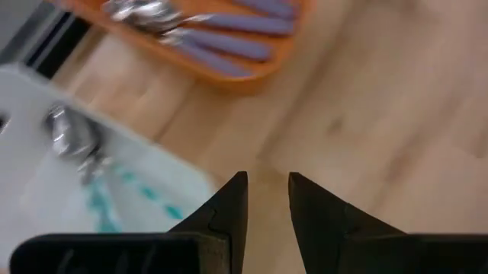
Prompt: Figure out the distance from the fingertips to the white bin @ (46, 99).
A) 20.9 cm
B) 13.3 cm
Response: A

